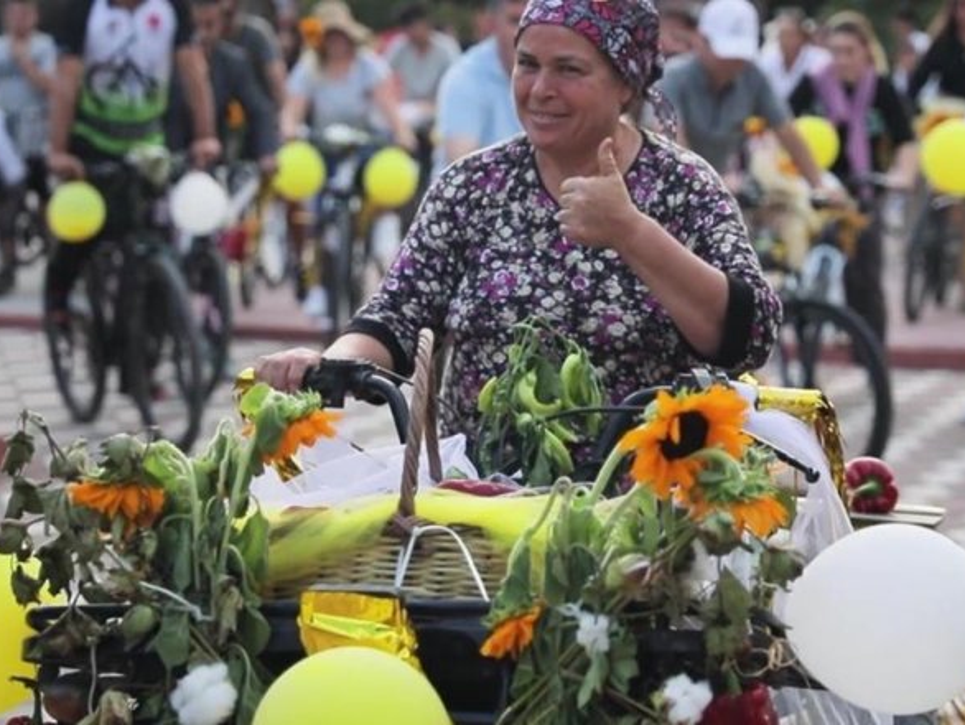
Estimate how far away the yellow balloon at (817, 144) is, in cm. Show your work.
Edge pixels: (798, 116), (830, 168)
Physical size ≈ 28.7 cm
Size in pixels = √((830 − 798)² + (168 − 116)²) = 61 px
Focal length ≈ 2750 px
Depth = focal length × physical size / size in pixels = 2750 × 28.7 / 61 = 1293.9 cm
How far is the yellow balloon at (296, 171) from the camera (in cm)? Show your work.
Edge pixels: (299, 139), (299, 202)
Physical size ≈ 34.8 cm
Size in pixels = 202 − 139 = 63 px
Depth = focal length × physical size / size in pixels = 2750 × 34.8 / 63 = 1519.0 cm
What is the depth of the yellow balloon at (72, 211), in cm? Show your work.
Edge pixels: (76, 180), (76, 243)
Physical size ≈ 25.2 cm
Size in pixels = 243 − 180 = 63 px
Depth = focal length × physical size / size in pixels = 2750 × 25.2 / 63 = 1100.0 cm
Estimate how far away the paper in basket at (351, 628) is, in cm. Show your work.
Edge pixels: (297, 618), (415, 633)
Physical size ≈ 15.6 cm
Size in pixels = √((415 − 297)² + (633 − 618)²) = 119 px
Depth = focal length × physical size / size in pixels = 2750 × 15.6 / 119 = 360.5 cm
